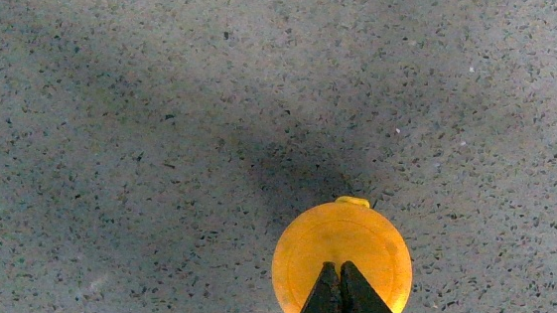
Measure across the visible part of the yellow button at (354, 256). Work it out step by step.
True size ≈ 3.7 cm
Opposite edges: (272, 262), (409, 253)
Size in the image = sqrt((409 - 272)^2 + (262 - 253)^2) = 137 px
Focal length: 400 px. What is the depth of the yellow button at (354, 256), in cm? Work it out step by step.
Depth = focal length * true size / size in the image = 400 * 3.7 / 137 = 10.8 cm
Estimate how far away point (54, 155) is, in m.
0.18
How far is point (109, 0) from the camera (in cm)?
19.2
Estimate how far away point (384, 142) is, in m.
0.18
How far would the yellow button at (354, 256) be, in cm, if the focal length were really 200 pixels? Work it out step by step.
Depth = focal length * true size / size in the image = 200 * 3.7 / 137 = 5.4 cm
